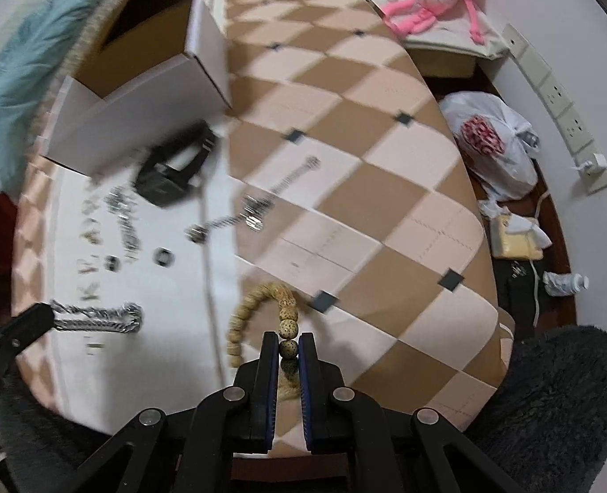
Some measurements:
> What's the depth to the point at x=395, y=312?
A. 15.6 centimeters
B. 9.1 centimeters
A.
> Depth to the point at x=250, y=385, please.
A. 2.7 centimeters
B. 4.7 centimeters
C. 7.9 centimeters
C.
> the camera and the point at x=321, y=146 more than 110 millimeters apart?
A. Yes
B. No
A.
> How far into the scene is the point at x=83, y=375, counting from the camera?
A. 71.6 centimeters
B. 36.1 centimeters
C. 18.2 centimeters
C.
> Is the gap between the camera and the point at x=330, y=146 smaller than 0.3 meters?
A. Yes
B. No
A.
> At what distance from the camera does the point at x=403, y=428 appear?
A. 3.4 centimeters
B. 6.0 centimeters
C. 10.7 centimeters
B.
